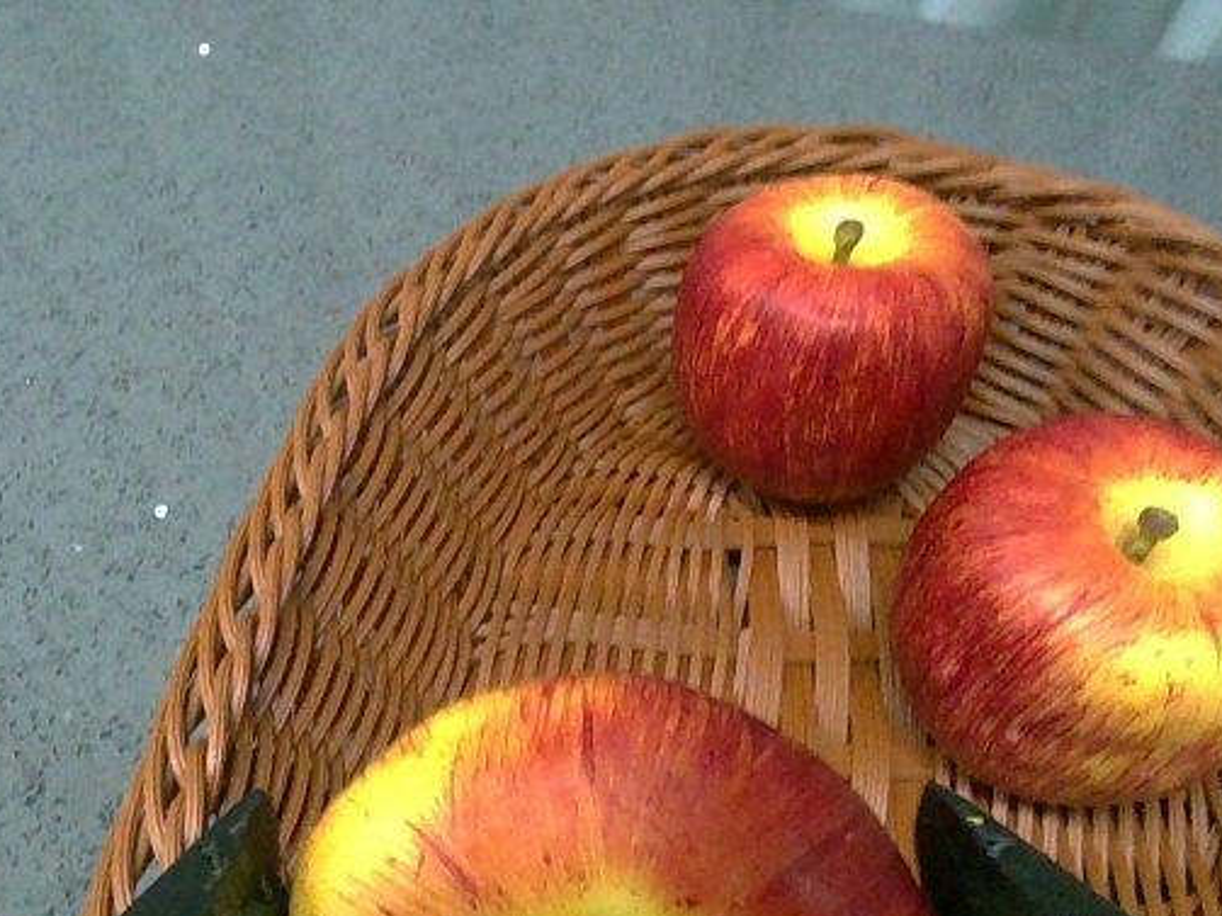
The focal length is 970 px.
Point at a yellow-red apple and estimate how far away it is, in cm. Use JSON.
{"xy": [1082, 608], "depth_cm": 16.5}
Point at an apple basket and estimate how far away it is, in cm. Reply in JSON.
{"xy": [494, 509], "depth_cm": 24.6}
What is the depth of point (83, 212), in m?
0.358
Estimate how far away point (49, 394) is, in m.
0.301
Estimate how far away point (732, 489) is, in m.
0.255
